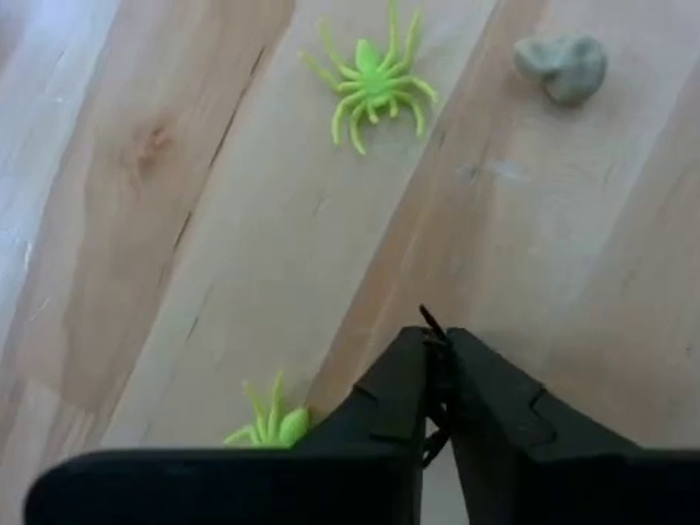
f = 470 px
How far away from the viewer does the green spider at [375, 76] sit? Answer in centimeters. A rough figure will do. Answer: 11
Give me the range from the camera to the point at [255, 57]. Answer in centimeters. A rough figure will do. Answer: 12
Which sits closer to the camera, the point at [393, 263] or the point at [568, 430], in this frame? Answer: point at [568, 430]
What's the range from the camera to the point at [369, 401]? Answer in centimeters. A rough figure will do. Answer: 7
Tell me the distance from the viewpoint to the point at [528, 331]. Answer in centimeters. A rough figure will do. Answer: 10
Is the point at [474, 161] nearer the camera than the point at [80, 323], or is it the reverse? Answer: point at [474, 161]
